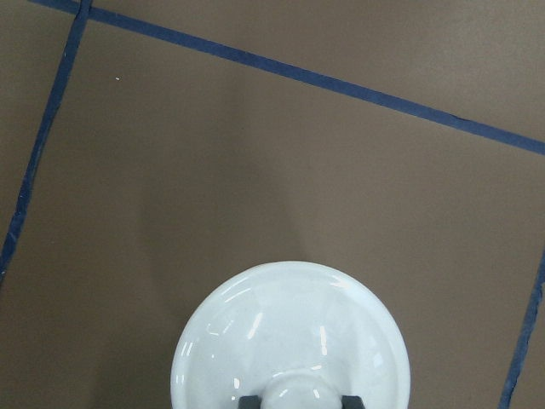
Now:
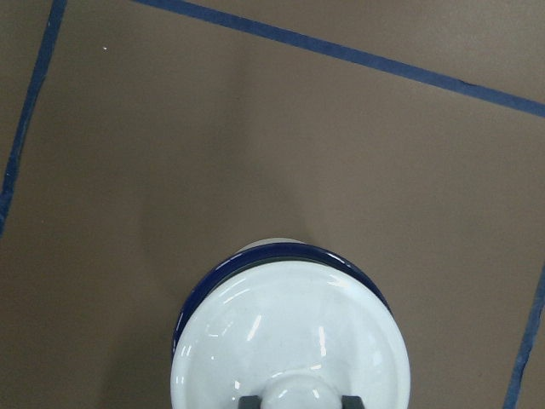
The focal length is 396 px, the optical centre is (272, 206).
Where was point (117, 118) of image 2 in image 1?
[127, 144]
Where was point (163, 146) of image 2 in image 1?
[170, 172]
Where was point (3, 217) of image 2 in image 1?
[15, 236]
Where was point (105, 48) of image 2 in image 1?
[117, 78]
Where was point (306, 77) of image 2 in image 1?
[307, 109]
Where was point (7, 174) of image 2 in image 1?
[20, 195]
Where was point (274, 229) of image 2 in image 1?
[274, 253]
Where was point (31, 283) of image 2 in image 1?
[40, 300]
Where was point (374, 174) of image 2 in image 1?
[370, 202]
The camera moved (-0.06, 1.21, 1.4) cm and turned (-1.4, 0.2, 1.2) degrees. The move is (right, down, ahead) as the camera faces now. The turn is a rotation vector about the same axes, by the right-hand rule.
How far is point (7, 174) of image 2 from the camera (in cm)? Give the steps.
Match in image 1: (20, 195)
Lens distortion: small
With the camera's turn undone = (20, 195) rotated by (1.4, -0.2, -1.2) degrees = (18, 191)
Parallax in y = 191 - 174 = 17 px
Pixels from centre = 191 - 206 = -15 px
Depth = (focal length * move down - pixels from centre * move ahead) / parallax = (396 * 1.21 - (-15) * 1.4) / 17 = (479.16 - (-21)) / 17 = 500.16 / 17 = 29.4 cm
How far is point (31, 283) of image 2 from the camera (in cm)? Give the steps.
Match in image 1: (40, 300)
Lens distortion: small
With the camera's turn undone = (40, 300) rotated by (1.4, -0.2, -1.2) degrees = (41, 295)
Parallax in y = 295 - 283 = 12 px
Pixels from centre = 295 - 206 = 89 px
Depth = (focal length * move down - pixels from centre * move ahead) / parallax = (396 * 1.21 - 89 * 1.4) / 12 = (479.16 - 124.6) / 12 = 354.56 / 12 = 29.5 cm
